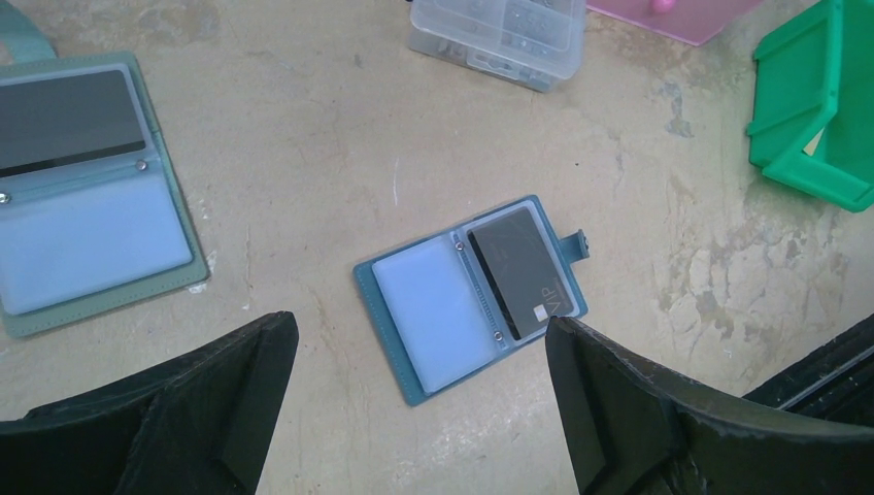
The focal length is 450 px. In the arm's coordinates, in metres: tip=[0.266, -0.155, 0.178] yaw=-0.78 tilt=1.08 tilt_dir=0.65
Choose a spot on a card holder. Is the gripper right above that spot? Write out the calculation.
Card holder: pixel (441, 327)
Spot straight below the gripper: (366, 335)
Offset right in the picture ≈ 0.050 m
Offset up in the picture ≈ 0.006 m
Picture right, in the arm's axes = (cos(yaw), sin(yaw)) = (cos(-0.78), sin(-0.78)) = (0.711, -0.703)
Picture up, in the arm's axes = (-sin(yaw), cos(yaw)) = (0.703, 0.711)
Move = offset right · picture right + offset up · picture up = 0.050 · (0.711, -0.703) + 0.006 · (0.703, 0.711) = (0.040, -0.031) m
Goal = tip + move = (0.266, -0.155) + (0.040, -0.031) = (0.306, -0.186) m
Length of the move = √(0.040² + (-0.031)²) = 0.051 m
Lined up (within 0.02 m)? 0.051 ≥ 0.02, so no
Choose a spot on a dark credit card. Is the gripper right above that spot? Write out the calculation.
Dark credit card: pixel (508, 242)
Spot straight below the gripper: (366, 335)
Offset right in the picture ≈ 0.100 m
Offset up in the picture ≈ 0.069 m
Picture right, in the arm's axes = (cos(yaw), sin(yaw)) = (cos(-0.78), sin(-0.78)) = (0.711, -0.703)
Picture up, in the arm's axes = (-sin(yaw), cos(yaw)) = (0.703, 0.711)
Move = offset right · picture right + offset up · picture up = 0.100 · (0.711, -0.703) + 0.069 · (0.703, 0.711) = (0.120, -0.021) m
Goal = tip + move = (0.266, -0.155) + (0.120, -0.021) = (0.386, -0.176) m
Length of the move = √(0.120² + (-0.021)²) = 0.122 m
Lined up (within 0.02 m)? 0.122 ≥ 0.02, so no
